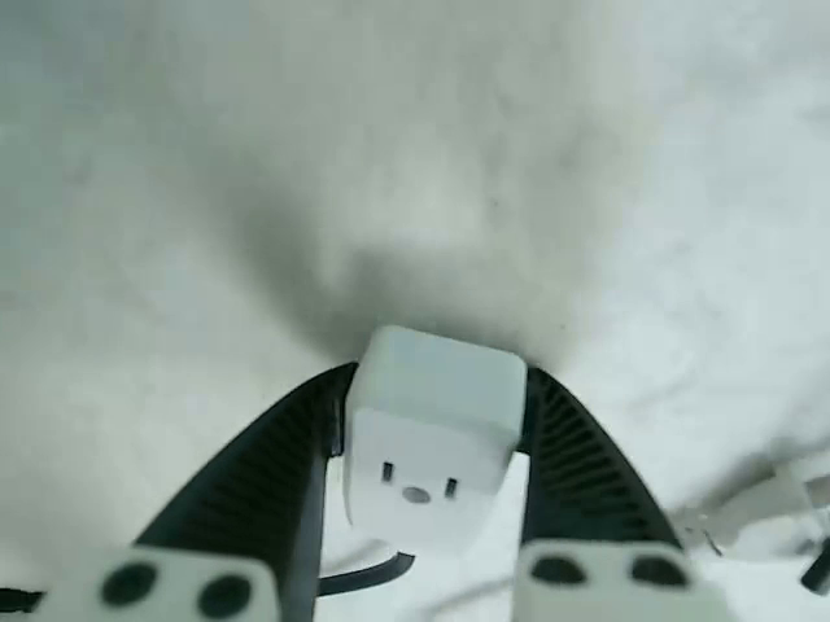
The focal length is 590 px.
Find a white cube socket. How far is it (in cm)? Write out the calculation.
Pixel: (435, 434)
Edges: (344, 425), (509, 464)
Span in the image = √((509 - 344)² + (464 - 425)²) = 170 px
Real span ≈ 3.2 cm
Distance from the camera = focal length · real span / span in the image = 590 · 3.2 / 170 = 11.1 cm
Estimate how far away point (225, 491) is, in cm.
9.1
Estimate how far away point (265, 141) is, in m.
0.099
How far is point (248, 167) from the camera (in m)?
0.102
